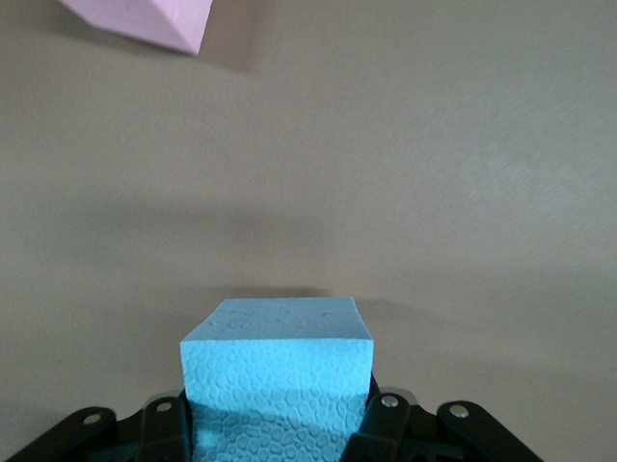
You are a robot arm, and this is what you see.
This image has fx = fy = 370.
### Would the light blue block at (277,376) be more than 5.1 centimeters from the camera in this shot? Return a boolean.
True

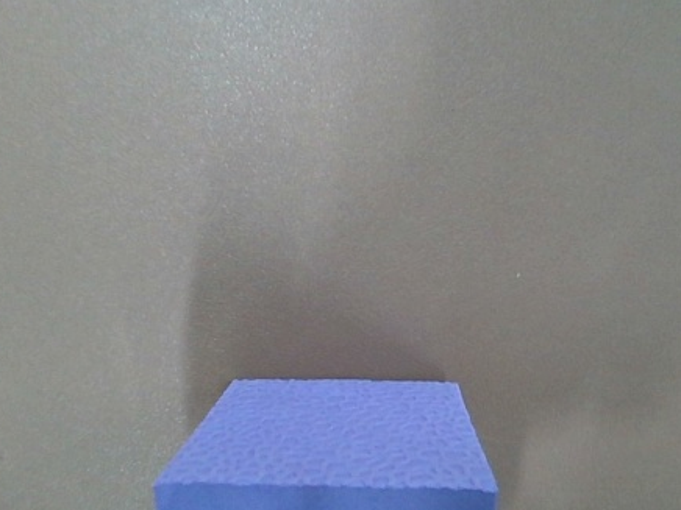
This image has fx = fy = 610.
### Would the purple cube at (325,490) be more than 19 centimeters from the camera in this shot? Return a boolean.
False

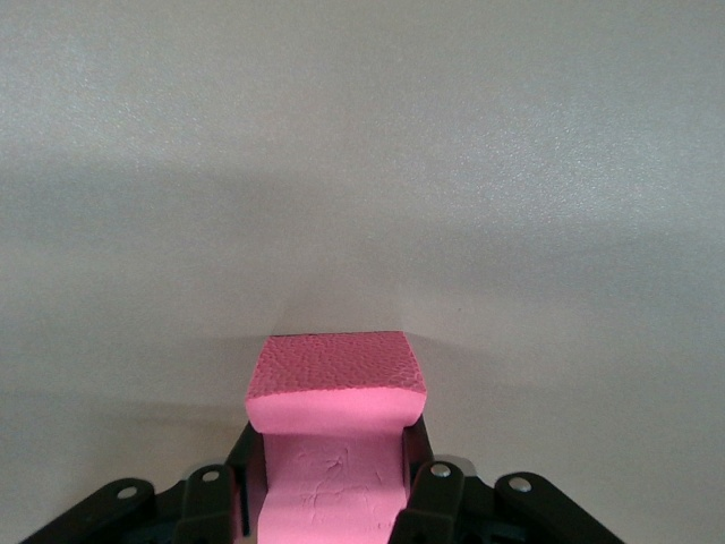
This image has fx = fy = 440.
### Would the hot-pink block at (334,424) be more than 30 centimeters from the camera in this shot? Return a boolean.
False

